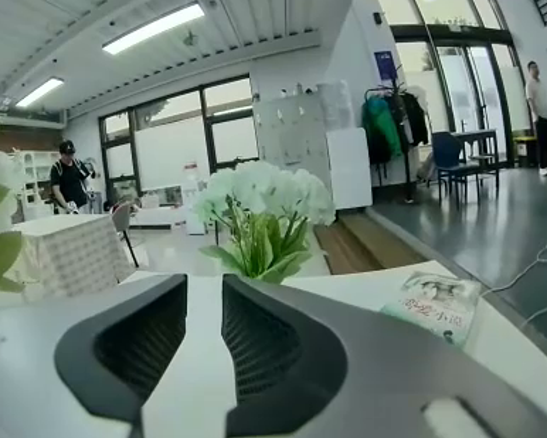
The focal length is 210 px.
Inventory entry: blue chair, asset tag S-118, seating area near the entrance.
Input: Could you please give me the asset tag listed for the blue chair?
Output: S-118
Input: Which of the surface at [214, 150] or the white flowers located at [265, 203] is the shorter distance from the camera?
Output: white flowers located at [265, 203]
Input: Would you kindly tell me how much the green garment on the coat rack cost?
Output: I'm sorry, but the photo doesn't show what the green garment cost.
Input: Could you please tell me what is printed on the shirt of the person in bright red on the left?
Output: The person on the left is actually wearing dark clothing, not bright red.
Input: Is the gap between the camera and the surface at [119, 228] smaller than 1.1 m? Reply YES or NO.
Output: NO
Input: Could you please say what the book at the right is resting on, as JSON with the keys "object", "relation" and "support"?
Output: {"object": "book", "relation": "on", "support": "white table"}
